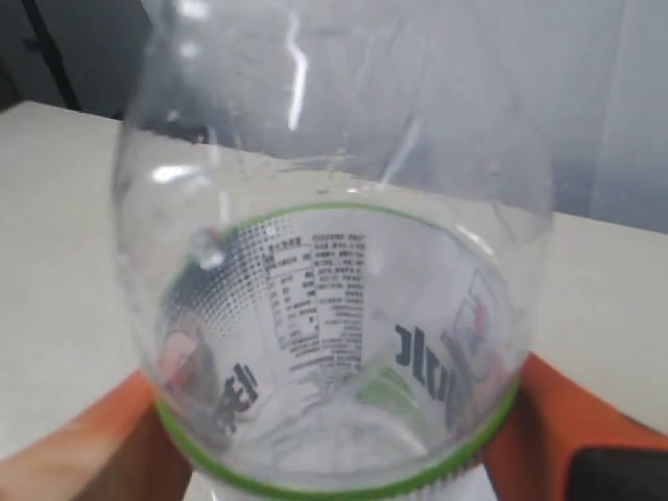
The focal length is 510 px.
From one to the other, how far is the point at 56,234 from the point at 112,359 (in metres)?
0.223

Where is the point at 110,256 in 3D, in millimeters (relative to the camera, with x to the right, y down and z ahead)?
(-219, 27, 509)

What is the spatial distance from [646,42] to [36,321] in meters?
0.536

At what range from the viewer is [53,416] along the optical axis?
0.364 m

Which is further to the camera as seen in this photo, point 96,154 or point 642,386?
point 96,154

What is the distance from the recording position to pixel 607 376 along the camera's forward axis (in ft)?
1.040

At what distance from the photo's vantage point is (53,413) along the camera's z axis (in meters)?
0.367

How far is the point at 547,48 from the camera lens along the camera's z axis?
418 mm

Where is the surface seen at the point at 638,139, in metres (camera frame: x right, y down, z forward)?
(0.250, -0.073, 0.424)

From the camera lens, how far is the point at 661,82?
1.280 feet

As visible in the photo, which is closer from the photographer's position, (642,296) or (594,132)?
(642,296)

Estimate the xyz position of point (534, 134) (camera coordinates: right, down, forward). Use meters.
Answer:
(0.183, -0.086, 0.469)

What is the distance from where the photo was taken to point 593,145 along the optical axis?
0.447m

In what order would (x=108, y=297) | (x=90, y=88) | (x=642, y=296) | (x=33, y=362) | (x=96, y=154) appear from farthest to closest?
(x=90, y=88)
(x=96, y=154)
(x=108, y=297)
(x=33, y=362)
(x=642, y=296)

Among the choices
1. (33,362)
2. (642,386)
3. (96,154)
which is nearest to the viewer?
(642,386)

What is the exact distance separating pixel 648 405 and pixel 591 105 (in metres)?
0.243

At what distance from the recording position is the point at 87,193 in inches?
24.34

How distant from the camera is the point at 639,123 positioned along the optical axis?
1.366 feet

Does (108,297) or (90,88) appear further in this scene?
(90,88)

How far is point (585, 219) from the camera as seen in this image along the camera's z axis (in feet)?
1.448

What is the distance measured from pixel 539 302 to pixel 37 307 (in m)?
0.423

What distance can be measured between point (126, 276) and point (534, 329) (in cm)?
34.6
